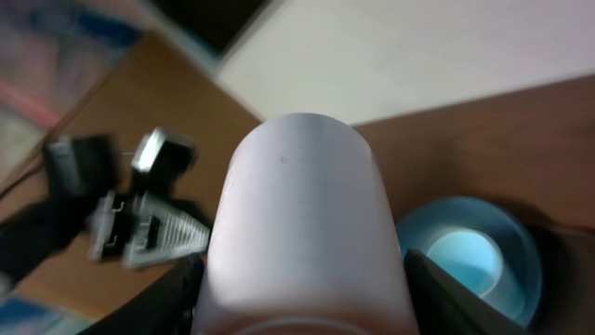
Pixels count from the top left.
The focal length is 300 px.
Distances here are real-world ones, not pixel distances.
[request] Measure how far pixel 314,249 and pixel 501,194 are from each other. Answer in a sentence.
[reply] Measured point to point, pixel 314,249 and pixel 501,194 are 427 millimeters apart.
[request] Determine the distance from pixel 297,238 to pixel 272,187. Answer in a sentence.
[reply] The vector from pixel 297,238 to pixel 272,187 has a length of 20 millimeters.
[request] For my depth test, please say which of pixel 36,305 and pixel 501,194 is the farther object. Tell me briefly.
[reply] For pixel 36,305 versus pixel 501,194, the deeper object is pixel 36,305.
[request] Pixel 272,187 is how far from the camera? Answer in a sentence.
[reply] Relative to the camera, pixel 272,187 sits at a depth of 89 millimeters.
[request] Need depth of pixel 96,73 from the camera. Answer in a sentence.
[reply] From the viewpoint of this photo, pixel 96,73 is 920 millimeters away.
